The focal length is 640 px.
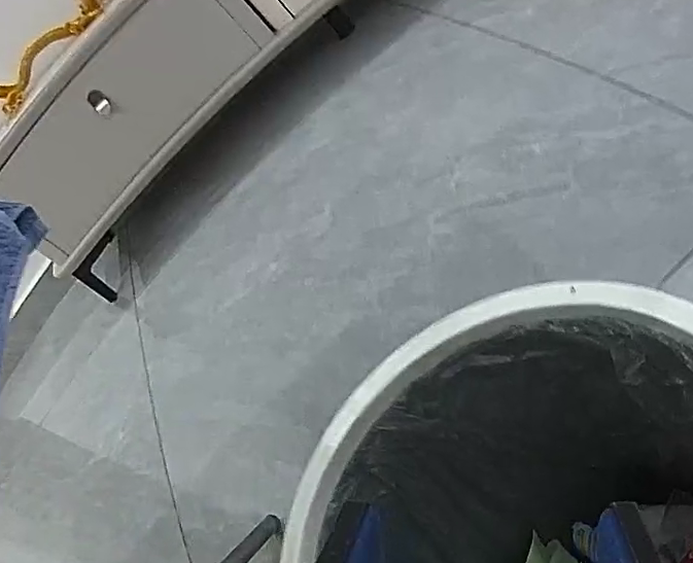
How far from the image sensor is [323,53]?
1.310 meters

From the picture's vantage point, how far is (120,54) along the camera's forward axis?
42.25 inches

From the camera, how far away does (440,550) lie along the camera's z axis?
34.5 cm

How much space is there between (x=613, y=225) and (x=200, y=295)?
68.9cm

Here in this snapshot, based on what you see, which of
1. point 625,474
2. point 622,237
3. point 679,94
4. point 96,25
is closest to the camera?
point 625,474

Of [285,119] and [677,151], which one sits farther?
[285,119]

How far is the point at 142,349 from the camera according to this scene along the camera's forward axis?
110.0 cm

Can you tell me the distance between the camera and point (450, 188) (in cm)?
80.9

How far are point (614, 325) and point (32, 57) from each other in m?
1.298

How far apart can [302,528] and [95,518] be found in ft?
2.620

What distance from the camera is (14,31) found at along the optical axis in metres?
1.209

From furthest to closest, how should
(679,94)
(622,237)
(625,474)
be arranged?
(679,94) > (622,237) > (625,474)

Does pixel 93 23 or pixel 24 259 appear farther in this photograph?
pixel 93 23

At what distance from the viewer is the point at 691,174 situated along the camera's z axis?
1.932 feet

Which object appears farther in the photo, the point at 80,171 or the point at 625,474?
the point at 80,171

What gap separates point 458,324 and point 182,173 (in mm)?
1214

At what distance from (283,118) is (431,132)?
1.413ft

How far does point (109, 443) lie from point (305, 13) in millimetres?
861

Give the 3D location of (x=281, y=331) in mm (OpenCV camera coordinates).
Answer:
(-89, 67, 861)

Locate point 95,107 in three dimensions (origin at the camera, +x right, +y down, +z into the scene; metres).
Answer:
(-0.483, -0.331, 1.101)

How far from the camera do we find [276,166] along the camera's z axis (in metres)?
1.140

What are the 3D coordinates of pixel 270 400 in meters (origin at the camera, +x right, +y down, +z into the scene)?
(-0.100, 0.150, 0.801)

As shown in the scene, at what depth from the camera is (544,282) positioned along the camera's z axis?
63.4cm
